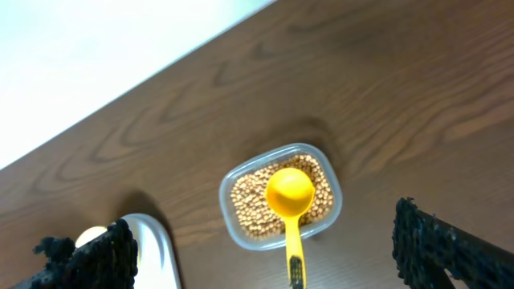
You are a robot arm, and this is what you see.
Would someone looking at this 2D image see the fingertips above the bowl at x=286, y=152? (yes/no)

No.

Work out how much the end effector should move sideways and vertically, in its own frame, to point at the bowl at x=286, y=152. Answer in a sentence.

The sideways and vertical offset from the gripper's axis to the bowl at x=286, y=152 is 42 mm right and 89 mm down.

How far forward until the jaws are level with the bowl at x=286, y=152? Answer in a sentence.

To be level with the bowl, the gripper must still advance 249 mm.

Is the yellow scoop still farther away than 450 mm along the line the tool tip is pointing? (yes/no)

no

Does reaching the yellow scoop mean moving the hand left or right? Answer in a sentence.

To line up with the yellow scoop, the gripper must shift right.

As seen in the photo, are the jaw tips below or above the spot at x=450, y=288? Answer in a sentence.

In the photo, the jaw tips are above the spot at x=450, y=288.

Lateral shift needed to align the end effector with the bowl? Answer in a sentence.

Compared with the fingertips, the bowl sits off to the side by 42 mm right.

